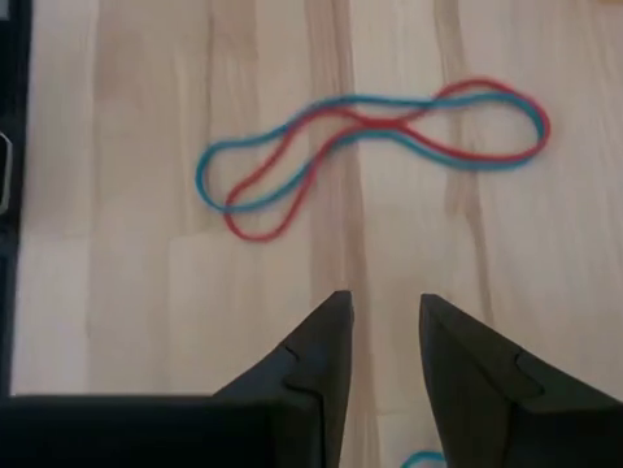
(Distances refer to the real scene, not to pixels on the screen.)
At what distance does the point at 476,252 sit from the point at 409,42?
0.312 ft

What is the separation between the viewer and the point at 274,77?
19.8cm

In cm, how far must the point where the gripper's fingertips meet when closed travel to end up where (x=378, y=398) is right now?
7.1

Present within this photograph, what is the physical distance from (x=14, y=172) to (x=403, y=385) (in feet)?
0.732

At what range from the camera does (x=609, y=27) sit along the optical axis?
0.501ft

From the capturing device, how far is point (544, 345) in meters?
0.145

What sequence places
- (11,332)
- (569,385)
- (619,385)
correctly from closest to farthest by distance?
1. (569,385)
2. (619,385)
3. (11,332)

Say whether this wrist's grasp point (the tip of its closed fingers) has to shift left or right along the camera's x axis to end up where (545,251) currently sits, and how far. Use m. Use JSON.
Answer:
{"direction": "right", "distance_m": 0.067}

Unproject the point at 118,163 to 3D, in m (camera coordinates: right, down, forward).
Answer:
(-0.096, -0.035, 0.219)

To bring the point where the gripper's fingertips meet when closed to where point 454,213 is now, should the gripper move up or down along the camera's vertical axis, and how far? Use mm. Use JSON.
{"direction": "up", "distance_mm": 27}

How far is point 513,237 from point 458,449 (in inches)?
3.89

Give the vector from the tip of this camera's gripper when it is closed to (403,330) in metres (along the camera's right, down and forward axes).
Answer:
(0.015, 0.019, 0.055)

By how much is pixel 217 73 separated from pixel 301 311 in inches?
4.78

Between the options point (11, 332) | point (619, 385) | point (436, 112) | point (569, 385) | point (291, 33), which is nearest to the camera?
point (569, 385)

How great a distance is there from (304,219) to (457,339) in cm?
11.4

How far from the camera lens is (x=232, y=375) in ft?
0.600

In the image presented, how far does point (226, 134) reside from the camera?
0.661ft

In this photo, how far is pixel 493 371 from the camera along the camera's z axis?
6.4cm

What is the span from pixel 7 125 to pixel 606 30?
0.961ft

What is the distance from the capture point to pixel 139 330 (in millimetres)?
201

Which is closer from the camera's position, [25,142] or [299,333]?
[299,333]

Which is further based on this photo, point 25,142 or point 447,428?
point 25,142

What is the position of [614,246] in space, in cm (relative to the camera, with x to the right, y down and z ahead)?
(11.0, 0.4, 14.2)

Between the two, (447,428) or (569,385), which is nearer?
(569,385)

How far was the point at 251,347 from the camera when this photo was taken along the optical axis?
182 millimetres

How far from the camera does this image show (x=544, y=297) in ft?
0.484

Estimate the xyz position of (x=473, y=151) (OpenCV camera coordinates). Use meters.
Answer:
(0.065, -0.033, 0.163)
